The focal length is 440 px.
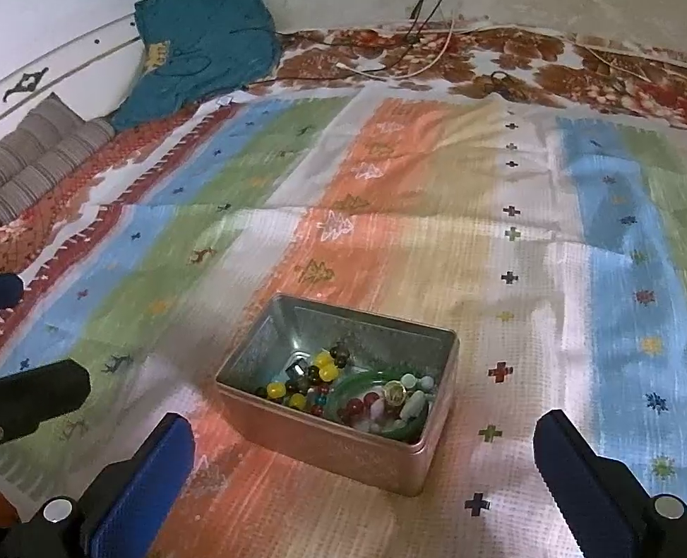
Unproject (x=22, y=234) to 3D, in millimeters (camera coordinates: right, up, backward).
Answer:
(-557, 85, -598)

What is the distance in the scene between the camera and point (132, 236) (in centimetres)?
53.7

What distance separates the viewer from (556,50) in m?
0.812

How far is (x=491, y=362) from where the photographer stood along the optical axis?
326 millimetres

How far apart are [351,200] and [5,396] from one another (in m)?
0.467

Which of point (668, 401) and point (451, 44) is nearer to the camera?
point (668, 401)

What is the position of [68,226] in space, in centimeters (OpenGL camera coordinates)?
(-44.1, 8.9, -59.4)

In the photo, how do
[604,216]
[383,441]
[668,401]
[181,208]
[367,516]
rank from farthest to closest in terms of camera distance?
[181,208], [604,216], [668,401], [367,516], [383,441]

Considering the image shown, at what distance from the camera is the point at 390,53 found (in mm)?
929

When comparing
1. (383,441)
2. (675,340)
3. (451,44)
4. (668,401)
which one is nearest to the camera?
(383,441)

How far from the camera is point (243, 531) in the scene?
0.787ft

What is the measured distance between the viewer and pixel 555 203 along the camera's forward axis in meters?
0.469

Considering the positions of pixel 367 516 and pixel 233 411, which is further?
pixel 233 411

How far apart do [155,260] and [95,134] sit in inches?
21.87

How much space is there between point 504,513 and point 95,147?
3.175 ft

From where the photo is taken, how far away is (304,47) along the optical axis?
1.020 meters

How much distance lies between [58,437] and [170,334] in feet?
0.484

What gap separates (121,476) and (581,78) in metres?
0.993

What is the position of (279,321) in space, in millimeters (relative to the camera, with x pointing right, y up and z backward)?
(-49, -33, -334)

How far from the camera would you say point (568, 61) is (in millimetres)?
790

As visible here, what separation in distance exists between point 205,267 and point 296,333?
0.562ft

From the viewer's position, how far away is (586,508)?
74 mm

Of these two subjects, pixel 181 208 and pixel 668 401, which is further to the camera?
pixel 181 208
